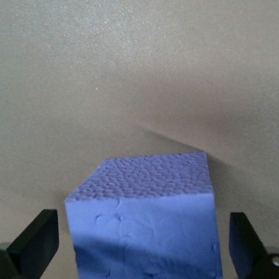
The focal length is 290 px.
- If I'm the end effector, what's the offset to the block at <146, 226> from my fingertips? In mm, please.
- 4 mm to the right, 24 mm up, 49 mm back
